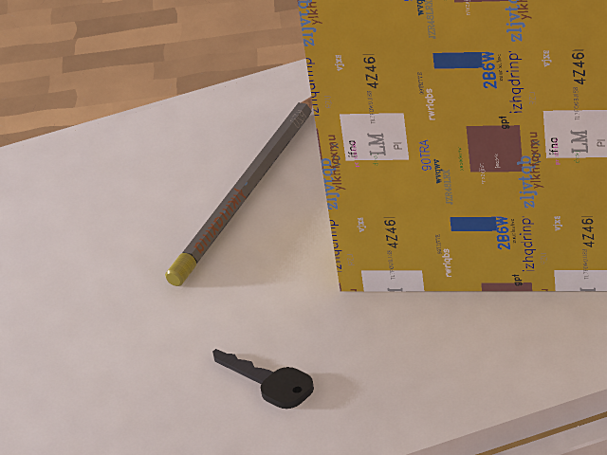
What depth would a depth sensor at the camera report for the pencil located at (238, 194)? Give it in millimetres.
~1009 mm.
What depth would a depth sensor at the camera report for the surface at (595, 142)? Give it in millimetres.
~887 mm.
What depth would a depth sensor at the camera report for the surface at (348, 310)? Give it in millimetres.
~947 mm.
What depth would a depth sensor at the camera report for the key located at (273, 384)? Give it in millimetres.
~910 mm.
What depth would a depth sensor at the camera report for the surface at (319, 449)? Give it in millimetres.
~881 mm.
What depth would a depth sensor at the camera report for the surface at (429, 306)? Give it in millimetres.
~942 mm.
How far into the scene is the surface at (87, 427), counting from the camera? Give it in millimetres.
~909 mm.
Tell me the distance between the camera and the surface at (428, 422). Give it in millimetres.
~886 mm.
